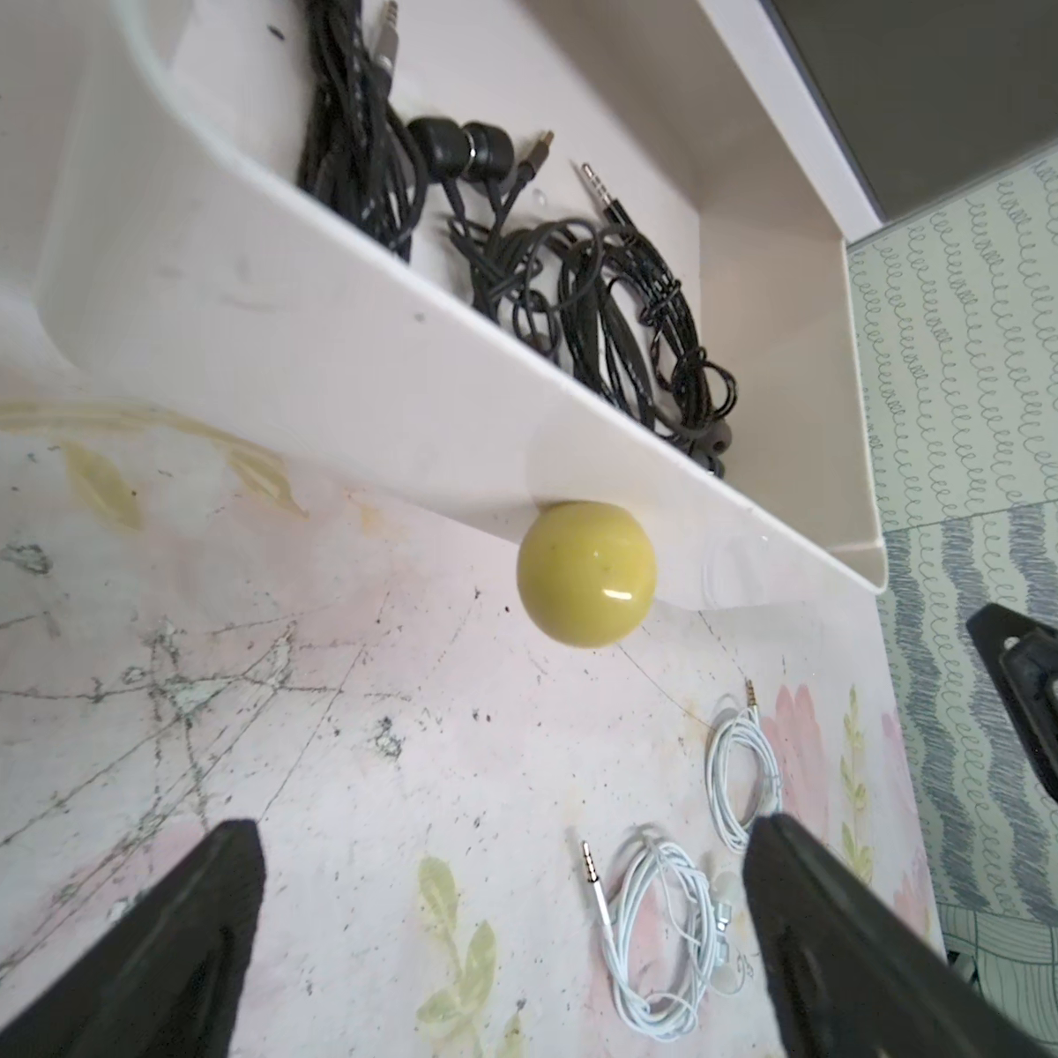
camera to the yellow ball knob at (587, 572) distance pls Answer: Approx. 113 millimeters
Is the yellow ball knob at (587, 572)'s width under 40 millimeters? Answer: Yes
